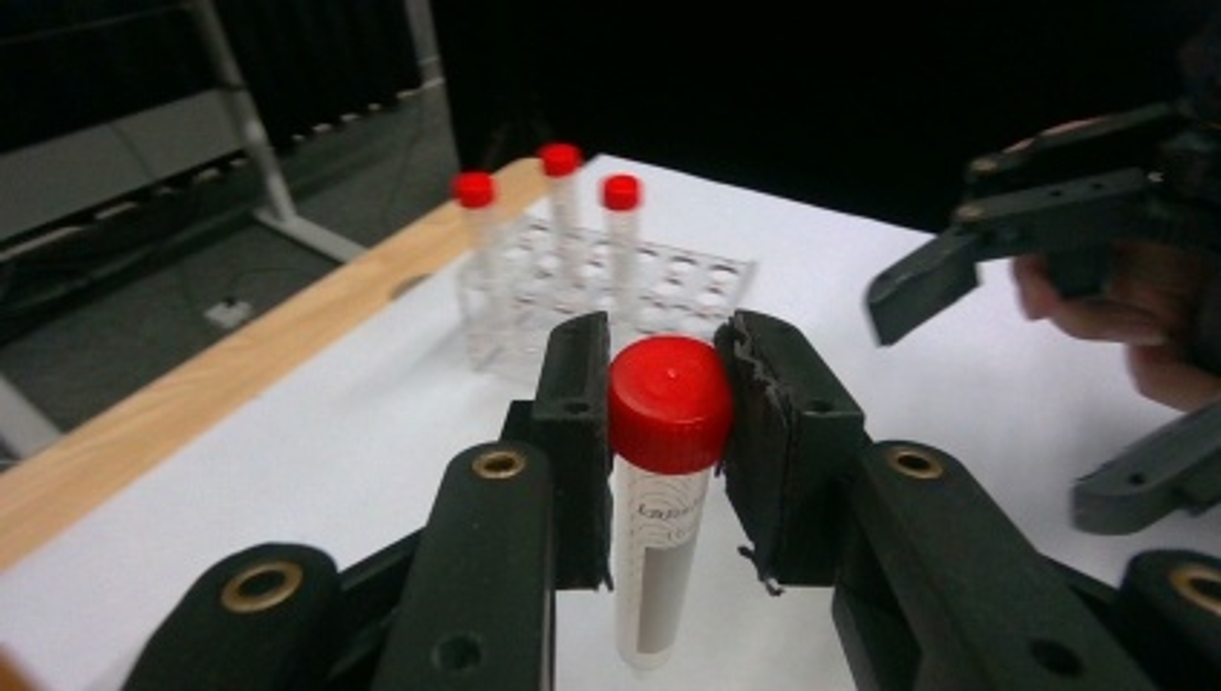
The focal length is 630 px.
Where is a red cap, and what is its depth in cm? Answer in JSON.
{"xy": [672, 398], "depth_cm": 8.5}
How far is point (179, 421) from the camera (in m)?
0.397
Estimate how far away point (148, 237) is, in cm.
174.3
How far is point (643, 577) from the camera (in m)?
0.119
